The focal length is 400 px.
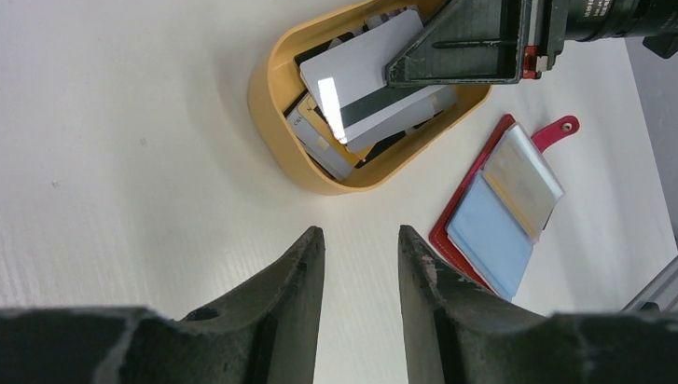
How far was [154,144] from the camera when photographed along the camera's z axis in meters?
0.220

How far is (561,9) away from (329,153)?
0.523ft

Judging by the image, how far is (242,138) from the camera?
0.802ft

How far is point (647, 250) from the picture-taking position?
0.496m

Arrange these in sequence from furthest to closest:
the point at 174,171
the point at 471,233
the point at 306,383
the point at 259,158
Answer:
the point at 471,233, the point at 259,158, the point at 174,171, the point at 306,383

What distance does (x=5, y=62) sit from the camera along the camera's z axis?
19.3 centimetres

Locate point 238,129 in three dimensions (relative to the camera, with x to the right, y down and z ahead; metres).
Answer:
(-0.059, -0.038, 0.243)

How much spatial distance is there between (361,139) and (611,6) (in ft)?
0.555

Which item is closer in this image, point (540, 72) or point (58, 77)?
point (58, 77)

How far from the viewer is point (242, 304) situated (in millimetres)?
81

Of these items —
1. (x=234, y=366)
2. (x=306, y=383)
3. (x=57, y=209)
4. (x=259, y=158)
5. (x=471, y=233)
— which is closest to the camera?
(x=234, y=366)

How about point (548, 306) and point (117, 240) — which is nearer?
point (117, 240)

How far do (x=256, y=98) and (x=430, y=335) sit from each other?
190mm

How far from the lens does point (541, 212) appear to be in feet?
1.211

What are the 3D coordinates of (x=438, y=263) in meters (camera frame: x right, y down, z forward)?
(0.026, 0.018, 0.103)

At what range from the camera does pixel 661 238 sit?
521 millimetres

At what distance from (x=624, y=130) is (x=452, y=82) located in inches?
15.60

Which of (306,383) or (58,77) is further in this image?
(58,77)

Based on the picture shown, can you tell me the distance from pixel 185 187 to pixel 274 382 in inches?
6.95

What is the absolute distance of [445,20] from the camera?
234mm

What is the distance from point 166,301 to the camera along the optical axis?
21.5 centimetres

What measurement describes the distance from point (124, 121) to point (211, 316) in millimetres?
176

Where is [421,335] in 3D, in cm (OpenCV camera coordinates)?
(1.8, 3.1, 8.7)
